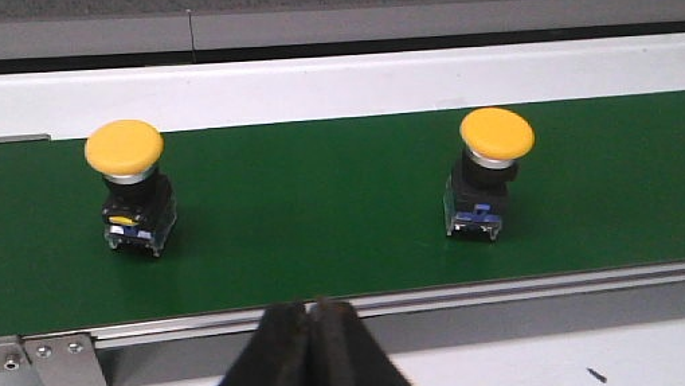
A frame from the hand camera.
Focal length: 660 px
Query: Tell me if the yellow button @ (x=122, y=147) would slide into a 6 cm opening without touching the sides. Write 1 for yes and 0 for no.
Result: 1
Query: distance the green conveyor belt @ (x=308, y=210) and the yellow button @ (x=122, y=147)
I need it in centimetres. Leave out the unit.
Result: 12.3
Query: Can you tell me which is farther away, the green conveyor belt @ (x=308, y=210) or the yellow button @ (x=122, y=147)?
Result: green conveyor belt
